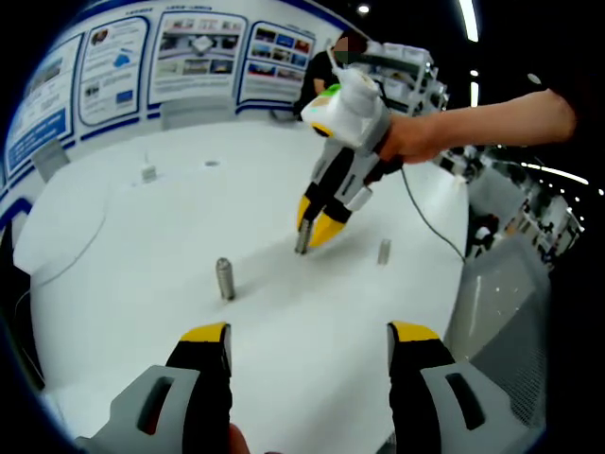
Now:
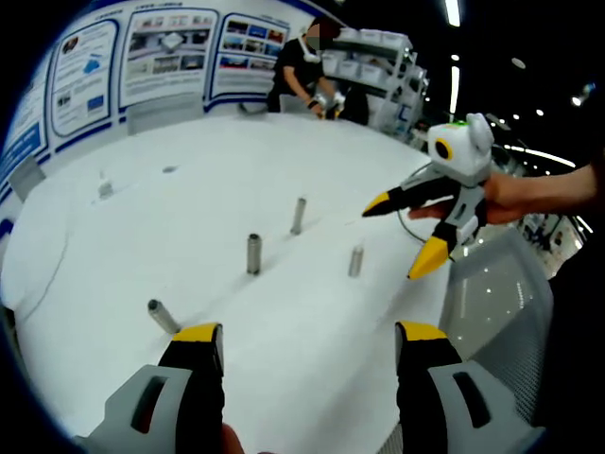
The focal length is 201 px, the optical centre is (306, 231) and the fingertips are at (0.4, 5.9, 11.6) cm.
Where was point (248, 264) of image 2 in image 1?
[296, 244]
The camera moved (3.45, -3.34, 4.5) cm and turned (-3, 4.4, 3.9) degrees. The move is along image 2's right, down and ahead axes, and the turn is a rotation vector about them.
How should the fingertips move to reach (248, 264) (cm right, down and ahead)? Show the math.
Same point in image 1: (296, 244)
Lens distortion: too large to triangulate
Estimated depth ~ 22.4 cm
Right of the camera ~ -6.7 cm
Down from the camera ~ 3.8 cm
Offset = (right, down, depth) - fingertips = (-6.7, 3.8, 22.4) - (0.4, 5.9, 11.6) = (-7.1, -2.1, 10.8) cm
Between the fingers? no
